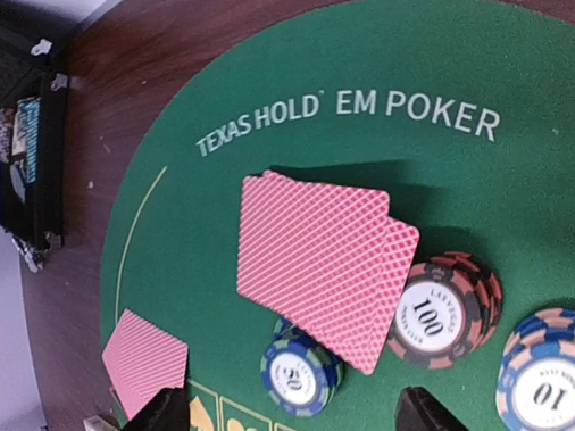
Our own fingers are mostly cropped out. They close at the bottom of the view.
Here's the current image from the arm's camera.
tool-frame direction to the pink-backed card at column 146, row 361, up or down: down
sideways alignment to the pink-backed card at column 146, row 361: left: 109 millimetres
